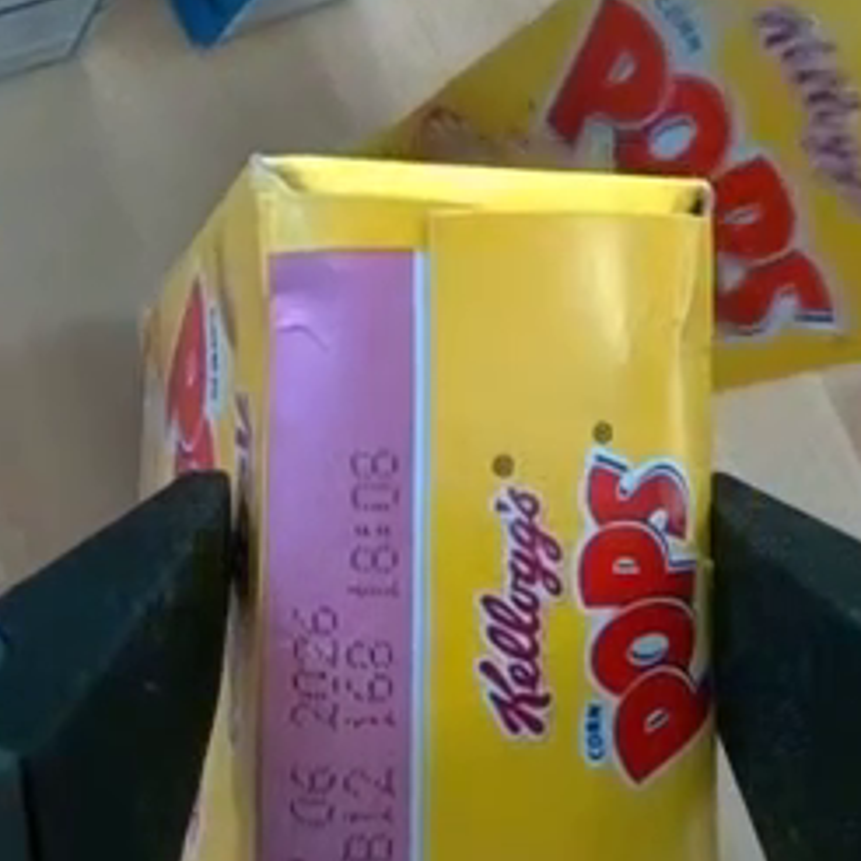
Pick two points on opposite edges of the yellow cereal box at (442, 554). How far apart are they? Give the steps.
Real size ≈ 3.8 cm
Endpoints: (251, 557), (702, 552)
Apparent size = √((702 − 251)² + (557 − 552)²) = 451 px
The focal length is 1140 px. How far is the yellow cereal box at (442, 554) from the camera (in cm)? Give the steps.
Distance from the camera = focal length × real size ÷ apparent size = 1140 × 3.8 ÷ 451 = 9.6 cm
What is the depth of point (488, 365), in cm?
9.3
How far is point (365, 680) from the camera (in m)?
0.091
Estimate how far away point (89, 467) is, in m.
0.207
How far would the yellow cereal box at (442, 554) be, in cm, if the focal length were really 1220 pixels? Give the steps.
Distance from the camera = focal length × real size ÷ apparent size = 1220 × 3.8 ÷ 451 = 10.3 cm
